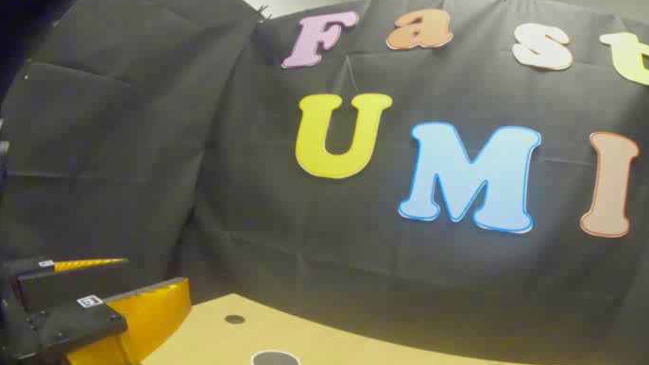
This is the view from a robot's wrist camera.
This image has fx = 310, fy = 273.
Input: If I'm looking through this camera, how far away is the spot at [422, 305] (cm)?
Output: Maybe 71.5cm.
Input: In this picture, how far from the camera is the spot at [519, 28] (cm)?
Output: The camera is 77.2cm from the spot at [519, 28].
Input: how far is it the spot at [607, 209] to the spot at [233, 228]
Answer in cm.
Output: They're about 118.0cm apart.
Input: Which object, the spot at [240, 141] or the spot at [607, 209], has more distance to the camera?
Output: Probably the spot at [240, 141].
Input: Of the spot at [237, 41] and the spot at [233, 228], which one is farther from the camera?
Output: The spot at [237, 41] is farther.
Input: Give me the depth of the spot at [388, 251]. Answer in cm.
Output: I'd say 79.8cm.
